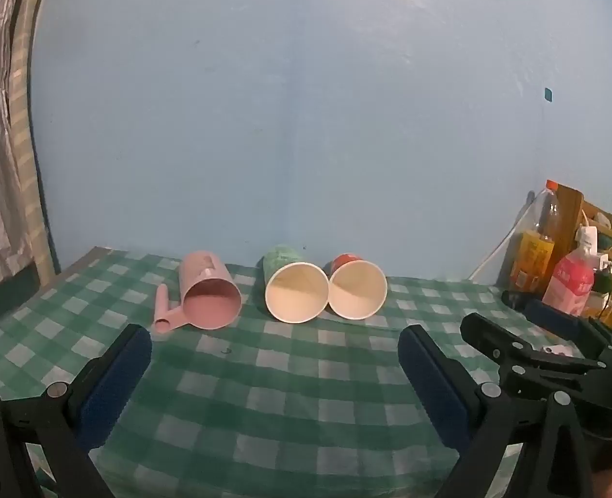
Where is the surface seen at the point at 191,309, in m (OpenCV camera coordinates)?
(-0.143, 0.078, 0.351)

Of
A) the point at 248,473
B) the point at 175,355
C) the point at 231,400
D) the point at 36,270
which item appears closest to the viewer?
the point at 248,473

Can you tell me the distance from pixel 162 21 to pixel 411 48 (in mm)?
434

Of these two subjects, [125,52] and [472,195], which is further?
[472,195]

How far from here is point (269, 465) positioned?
194 mm

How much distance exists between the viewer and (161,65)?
1.266 ft

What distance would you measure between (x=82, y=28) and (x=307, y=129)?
0.49m

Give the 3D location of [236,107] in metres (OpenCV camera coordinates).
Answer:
(-0.108, -0.228, 0.430)

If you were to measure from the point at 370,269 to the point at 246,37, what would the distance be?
1.347 feet

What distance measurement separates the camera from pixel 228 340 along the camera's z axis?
0.34 m

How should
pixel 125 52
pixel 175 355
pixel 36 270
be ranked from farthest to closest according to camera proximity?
pixel 36 270
pixel 125 52
pixel 175 355

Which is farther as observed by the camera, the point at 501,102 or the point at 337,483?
the point at 501,102

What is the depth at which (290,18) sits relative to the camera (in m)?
0.38

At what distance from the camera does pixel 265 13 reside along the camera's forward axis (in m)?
0.37

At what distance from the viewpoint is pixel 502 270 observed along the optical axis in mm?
594

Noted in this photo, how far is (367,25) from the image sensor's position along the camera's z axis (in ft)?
1.28

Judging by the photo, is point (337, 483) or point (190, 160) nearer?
point (337, 483)

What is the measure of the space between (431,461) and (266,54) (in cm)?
57.0

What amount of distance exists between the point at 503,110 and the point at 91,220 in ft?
2.80

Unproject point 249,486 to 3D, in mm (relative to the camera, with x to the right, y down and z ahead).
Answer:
(-37, 182, 171)

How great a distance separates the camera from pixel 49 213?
453 mm

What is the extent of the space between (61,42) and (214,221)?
507 millimetres

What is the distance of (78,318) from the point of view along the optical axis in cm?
29.4
